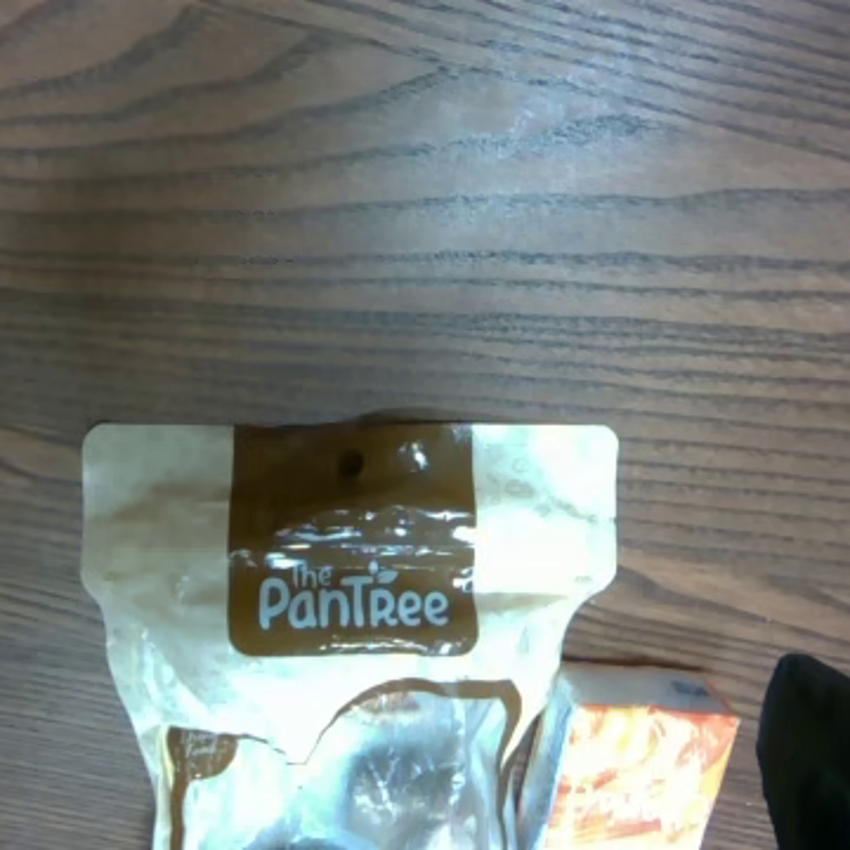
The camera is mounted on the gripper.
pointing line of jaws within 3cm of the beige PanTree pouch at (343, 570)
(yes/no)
No.
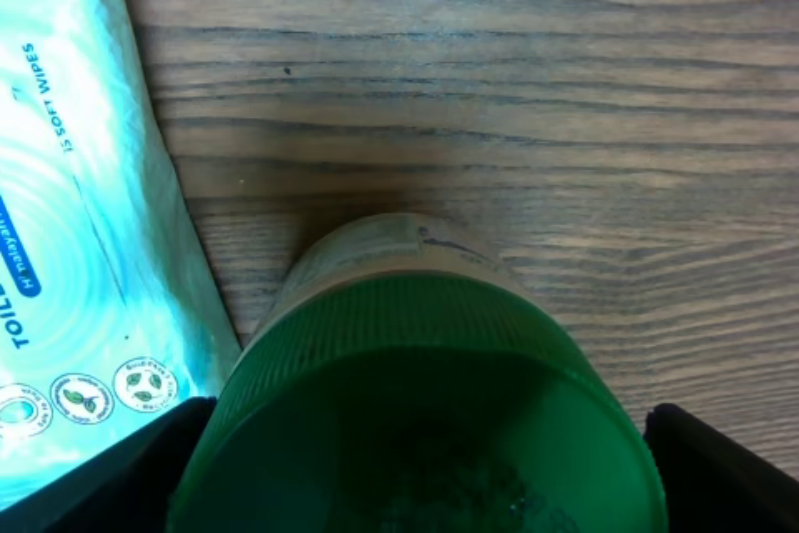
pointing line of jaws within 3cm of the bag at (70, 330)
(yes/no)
No.
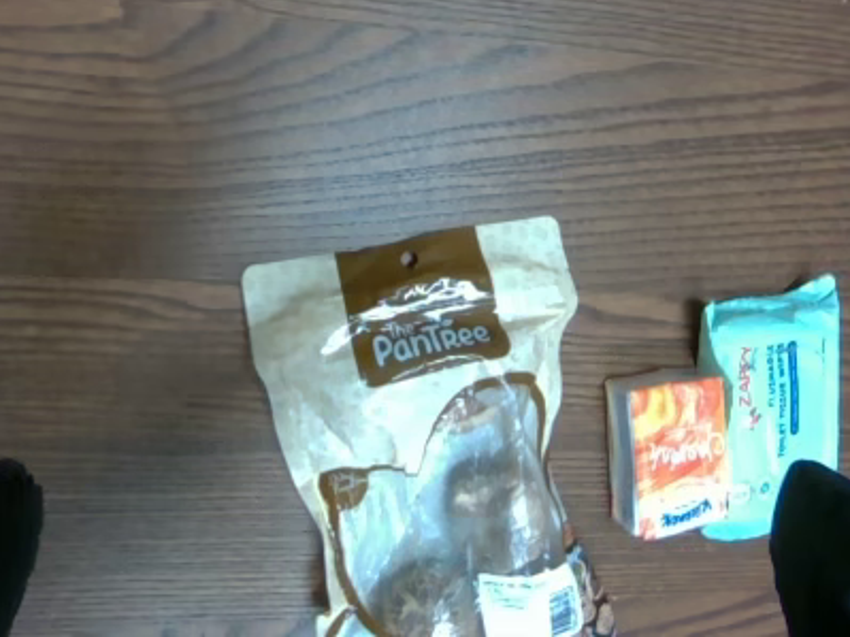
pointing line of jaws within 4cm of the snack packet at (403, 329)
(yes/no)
No.
